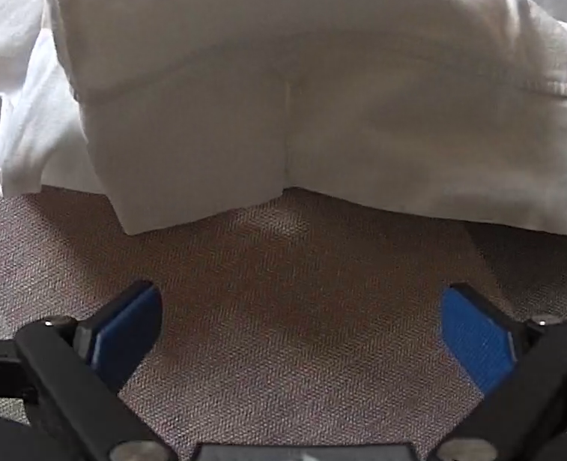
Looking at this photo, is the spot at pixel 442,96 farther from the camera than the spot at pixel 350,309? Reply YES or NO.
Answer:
NO
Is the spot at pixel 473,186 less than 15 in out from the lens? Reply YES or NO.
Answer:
YES
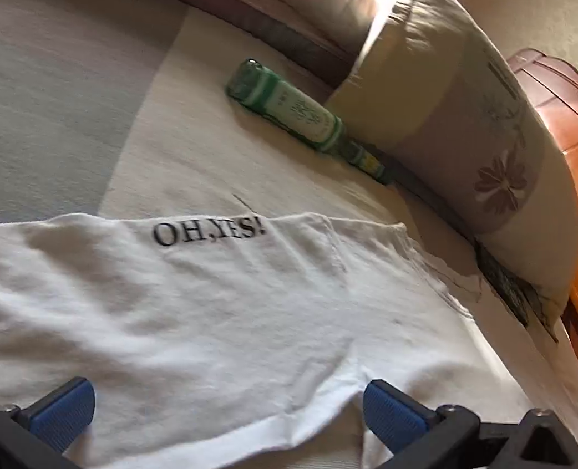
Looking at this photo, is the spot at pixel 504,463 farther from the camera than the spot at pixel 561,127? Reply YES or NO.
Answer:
NO
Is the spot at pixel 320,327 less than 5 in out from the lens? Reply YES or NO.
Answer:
NO
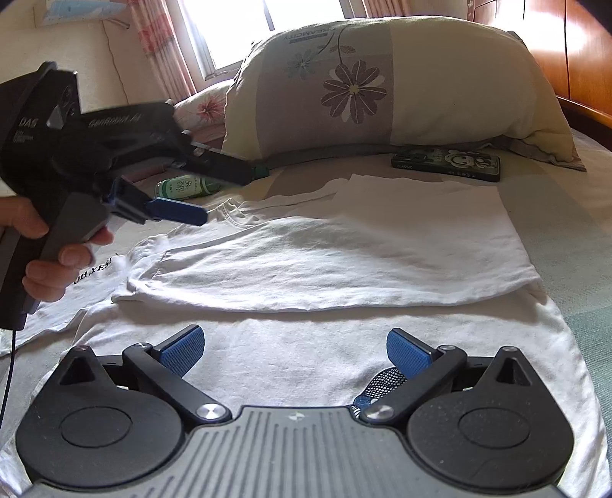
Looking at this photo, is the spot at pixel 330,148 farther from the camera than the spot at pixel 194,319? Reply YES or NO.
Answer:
YES
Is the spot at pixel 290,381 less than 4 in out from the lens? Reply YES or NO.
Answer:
NO
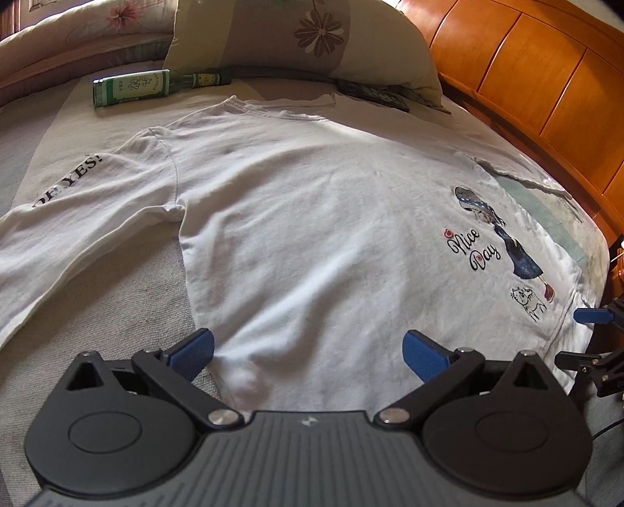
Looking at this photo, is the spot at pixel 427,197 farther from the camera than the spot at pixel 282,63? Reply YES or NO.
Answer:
NO
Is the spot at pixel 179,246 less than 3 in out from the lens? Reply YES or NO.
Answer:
NO
